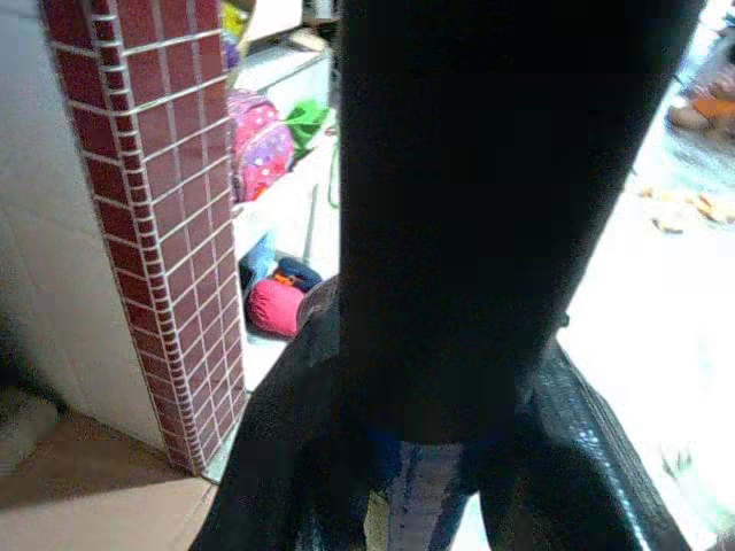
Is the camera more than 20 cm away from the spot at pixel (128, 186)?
yes
